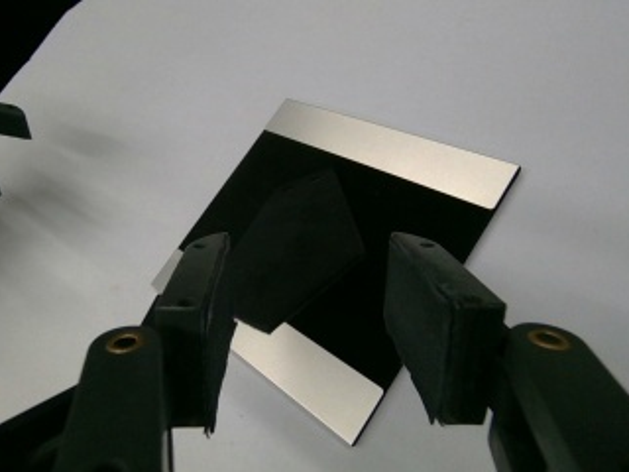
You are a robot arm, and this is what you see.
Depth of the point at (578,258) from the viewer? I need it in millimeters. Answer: 206 mm
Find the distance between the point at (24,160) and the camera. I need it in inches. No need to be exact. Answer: 15 in
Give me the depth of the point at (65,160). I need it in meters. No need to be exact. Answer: 0.36 m
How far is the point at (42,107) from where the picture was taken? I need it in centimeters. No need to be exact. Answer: 41 cm
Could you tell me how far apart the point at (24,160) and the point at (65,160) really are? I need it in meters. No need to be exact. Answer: 0.06 m
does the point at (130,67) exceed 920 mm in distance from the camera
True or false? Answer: False
